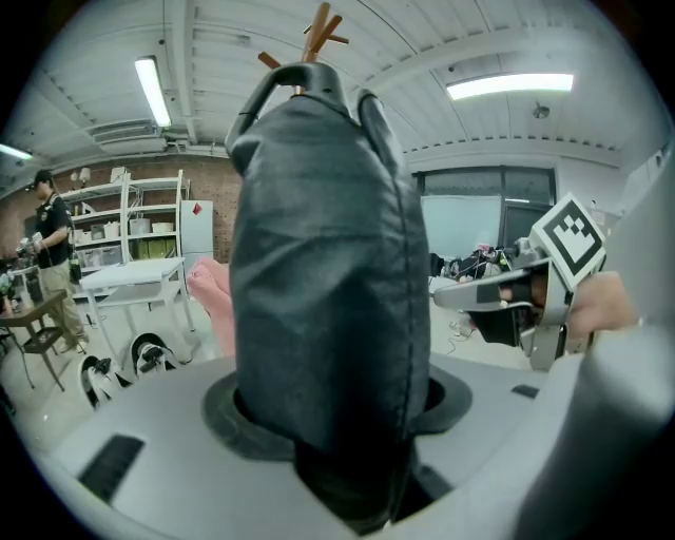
### What distance separates the folded black fabric-sleeved umbrella at pixel <327, 264> from the camera?
(A) 3 centimeters
(B) 7 centimeters
(C) 13 centimeters
(D) 25 centimeters
B

### Between the spot at pixel <254, 308> and the folded black fabric-sleeved umbrella at pixel <327, 264>, how far is it?
(A) 4 centimeters
(B) 2 centimeters
(C) 16 centimeters
(D) 8 centimeters
A

### Distance from the spot at pixel <444, 255> to the spot at pixel <442, 342>?
(A) 212 centimeters
(B) 365 centimeters
(C) 627 centimeters
(D) 124 centimeters
A

### If you measured straight from the spot at pixel <440, 256> to the spot at pixel <455, 336> with a ruler, what would you get?
(A) 103 centimeters
(B) 196 centimeters
(C) 372 centimeters
B

### At what distance from the camera does the spot at pixel <440, 256> appear?
(A) 454 centimeters
(B) 690 centimeters
(C) 298 centimeters
(D) 196 centimeters
C

